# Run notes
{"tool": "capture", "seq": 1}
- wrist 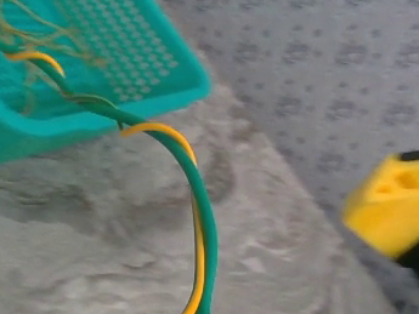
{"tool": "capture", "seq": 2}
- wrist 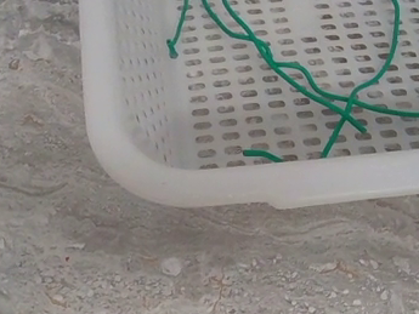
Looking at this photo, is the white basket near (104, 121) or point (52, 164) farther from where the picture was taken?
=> Point (52, 164) is the more distant one.
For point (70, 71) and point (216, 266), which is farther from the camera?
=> My answer is point (70, 71).
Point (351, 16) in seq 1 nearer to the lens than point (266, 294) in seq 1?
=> no
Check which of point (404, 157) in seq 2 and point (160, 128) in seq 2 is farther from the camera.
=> Point (160, 128) in seq 2 is the more distant one.
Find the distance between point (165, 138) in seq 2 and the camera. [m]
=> 0.26 m, roughly.
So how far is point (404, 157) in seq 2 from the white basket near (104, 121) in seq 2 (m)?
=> My estimate is 0.11 m.
